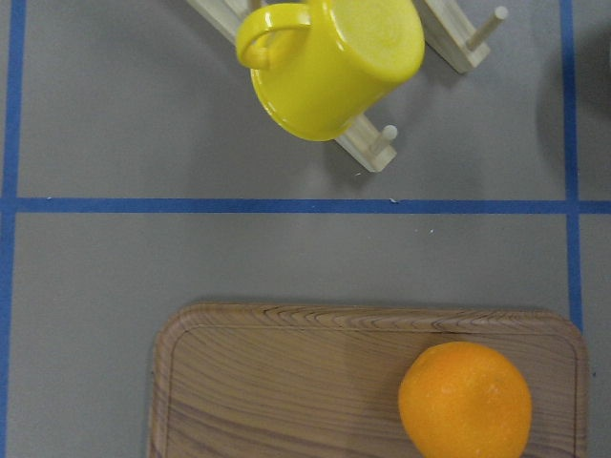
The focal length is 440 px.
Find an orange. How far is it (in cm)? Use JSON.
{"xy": [465, 405], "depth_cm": 24.7}
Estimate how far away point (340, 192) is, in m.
0.317
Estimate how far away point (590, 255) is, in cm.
32.8
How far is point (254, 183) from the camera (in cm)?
31.3
